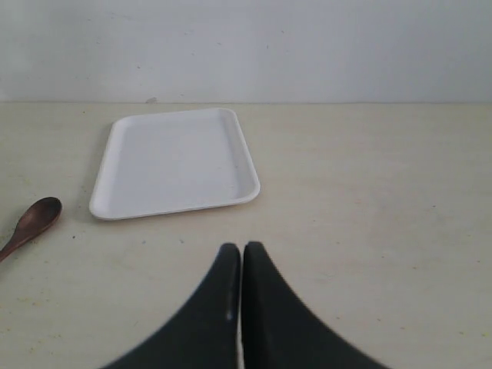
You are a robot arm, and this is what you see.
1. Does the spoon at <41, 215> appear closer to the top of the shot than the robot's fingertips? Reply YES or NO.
YES
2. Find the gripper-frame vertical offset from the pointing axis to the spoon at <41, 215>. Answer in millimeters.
122 mm down
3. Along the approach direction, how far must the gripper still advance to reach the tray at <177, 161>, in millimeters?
roughly 390 mm
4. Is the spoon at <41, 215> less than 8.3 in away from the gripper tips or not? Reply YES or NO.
NO
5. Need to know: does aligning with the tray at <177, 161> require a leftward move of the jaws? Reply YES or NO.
YES
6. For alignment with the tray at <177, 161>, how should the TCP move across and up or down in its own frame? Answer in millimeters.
87 mm left / 101 mm down
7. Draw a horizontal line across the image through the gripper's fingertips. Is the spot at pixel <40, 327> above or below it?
below
